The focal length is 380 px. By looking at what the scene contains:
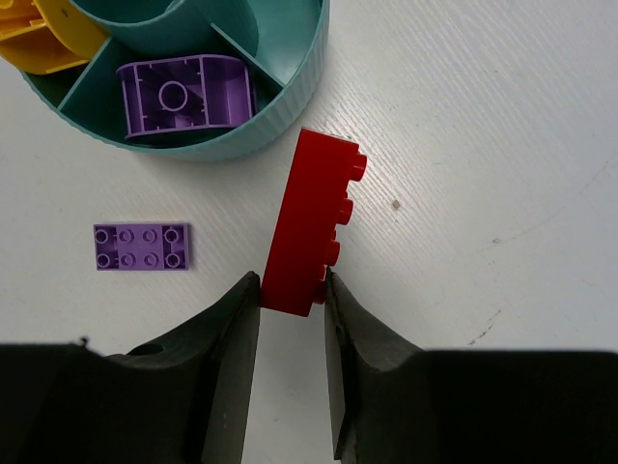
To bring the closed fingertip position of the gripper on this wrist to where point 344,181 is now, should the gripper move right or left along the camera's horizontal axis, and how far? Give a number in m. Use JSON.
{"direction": "right", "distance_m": 0.018}

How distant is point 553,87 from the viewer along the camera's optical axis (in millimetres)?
245

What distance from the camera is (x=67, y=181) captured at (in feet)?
0.880

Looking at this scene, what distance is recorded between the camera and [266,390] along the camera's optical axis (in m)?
0.281

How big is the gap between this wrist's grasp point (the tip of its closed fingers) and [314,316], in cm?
12.9

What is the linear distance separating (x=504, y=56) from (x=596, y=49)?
58mm

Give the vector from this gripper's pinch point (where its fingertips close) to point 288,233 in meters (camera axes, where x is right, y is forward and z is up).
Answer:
(-0.001, -0.022, 0.018)

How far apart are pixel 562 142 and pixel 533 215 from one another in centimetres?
5.1

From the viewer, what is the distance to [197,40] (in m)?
0.161

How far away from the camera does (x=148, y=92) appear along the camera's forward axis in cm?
17.0

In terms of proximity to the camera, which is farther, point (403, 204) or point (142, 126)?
point (403, 204)

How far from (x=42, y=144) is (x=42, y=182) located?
0.027 metres

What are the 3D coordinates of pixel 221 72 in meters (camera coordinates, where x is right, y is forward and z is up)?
(-0.040, 0.173, 0.076)

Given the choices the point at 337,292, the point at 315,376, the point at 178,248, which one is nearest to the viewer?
the point at 337,292

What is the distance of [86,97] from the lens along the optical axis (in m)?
0.172

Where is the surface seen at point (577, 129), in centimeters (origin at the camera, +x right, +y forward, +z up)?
(17.8, 24.8, 7.2)

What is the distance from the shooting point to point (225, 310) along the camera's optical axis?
101 millimetres

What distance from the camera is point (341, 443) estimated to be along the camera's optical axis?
0.073 m

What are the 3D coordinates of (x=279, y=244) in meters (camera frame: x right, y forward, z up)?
(-0.010, 0.129, -0.002)

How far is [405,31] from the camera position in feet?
0.805

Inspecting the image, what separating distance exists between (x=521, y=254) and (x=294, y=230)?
20.2 cm

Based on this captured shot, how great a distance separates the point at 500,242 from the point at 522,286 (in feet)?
0.118

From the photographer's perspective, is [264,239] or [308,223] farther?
[264,239]

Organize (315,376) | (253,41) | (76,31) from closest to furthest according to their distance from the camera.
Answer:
(76,31)
(253,41)
(315,376)

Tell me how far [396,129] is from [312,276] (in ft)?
0.522

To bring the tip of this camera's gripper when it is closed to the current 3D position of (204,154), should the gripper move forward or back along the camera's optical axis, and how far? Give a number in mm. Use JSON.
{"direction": "forward", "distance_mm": 39}

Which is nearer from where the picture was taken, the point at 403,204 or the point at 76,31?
the point at 76,31
